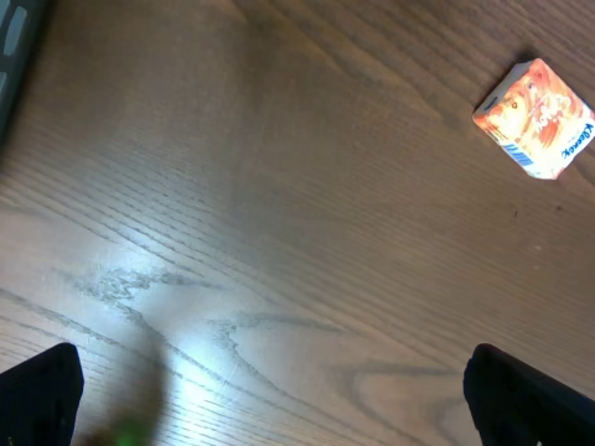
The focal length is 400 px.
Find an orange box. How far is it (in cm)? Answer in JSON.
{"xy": [534, 117], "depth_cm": 27.8}
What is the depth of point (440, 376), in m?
0.353
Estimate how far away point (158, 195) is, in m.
0.288
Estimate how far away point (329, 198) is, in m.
0.304
